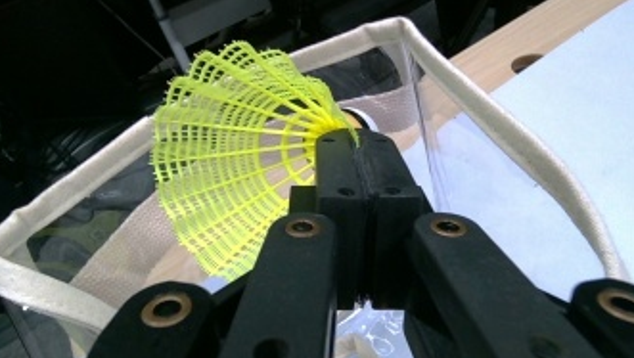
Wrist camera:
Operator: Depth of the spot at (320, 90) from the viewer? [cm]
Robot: 14.5 centimeters
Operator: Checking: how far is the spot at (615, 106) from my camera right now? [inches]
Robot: 14.8 inches
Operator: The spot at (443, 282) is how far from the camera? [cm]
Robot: 6.4 centimeters
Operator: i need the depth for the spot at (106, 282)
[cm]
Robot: 17.1 centimeters
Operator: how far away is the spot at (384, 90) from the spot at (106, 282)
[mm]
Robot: 144 millimeters
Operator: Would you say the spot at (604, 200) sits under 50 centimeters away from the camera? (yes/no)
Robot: Yes
